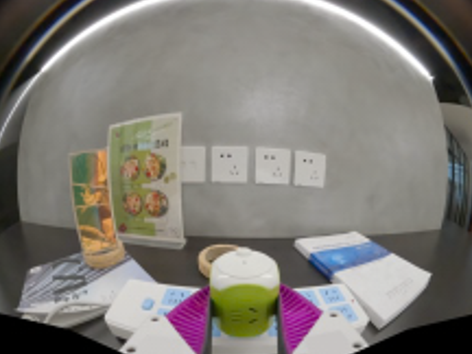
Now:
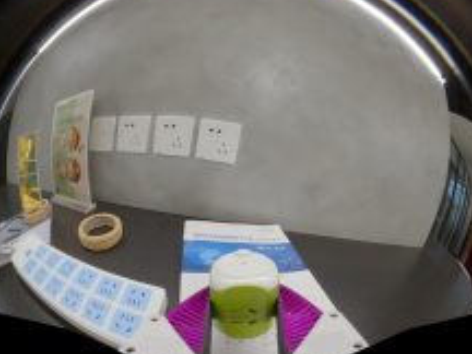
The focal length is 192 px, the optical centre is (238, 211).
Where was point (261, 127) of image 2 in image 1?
[337, 156]
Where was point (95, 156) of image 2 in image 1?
[178, 188]
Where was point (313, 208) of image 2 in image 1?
[373, 214]
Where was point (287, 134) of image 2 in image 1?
[353, 159]
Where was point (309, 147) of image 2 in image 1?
[367, 167]
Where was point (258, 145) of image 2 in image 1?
[337, 170]
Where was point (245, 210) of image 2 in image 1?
[331, 224]
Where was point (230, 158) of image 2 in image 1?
[320, 183]
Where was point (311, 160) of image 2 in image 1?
[369, 177]
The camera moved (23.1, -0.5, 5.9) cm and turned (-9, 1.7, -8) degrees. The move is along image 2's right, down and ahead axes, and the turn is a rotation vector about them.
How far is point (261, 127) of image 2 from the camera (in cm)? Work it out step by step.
In image 1: (337, 156)
Lens distortion: too large to triangulate
Depth ~ 37.7 cm
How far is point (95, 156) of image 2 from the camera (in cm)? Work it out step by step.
In image 1: (178, 188)
Lens distortion: too large to triangulate
Depth ~ 38.0 cm
